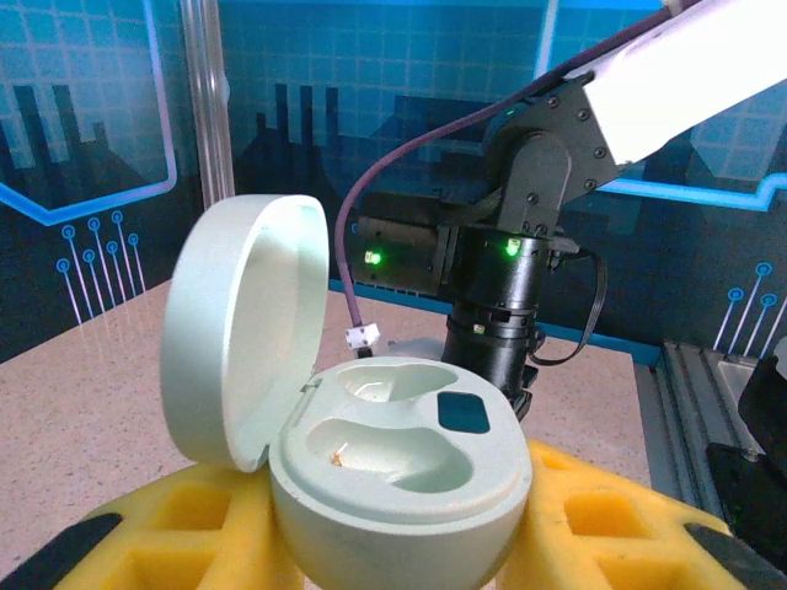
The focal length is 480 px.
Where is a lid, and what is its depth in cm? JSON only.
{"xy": [244, 316], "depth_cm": 7.9}
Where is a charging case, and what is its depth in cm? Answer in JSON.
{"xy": [397, 455], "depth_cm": 7.3}
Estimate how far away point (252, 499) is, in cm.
6.4
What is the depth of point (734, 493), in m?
0.414
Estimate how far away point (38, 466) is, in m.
0.419
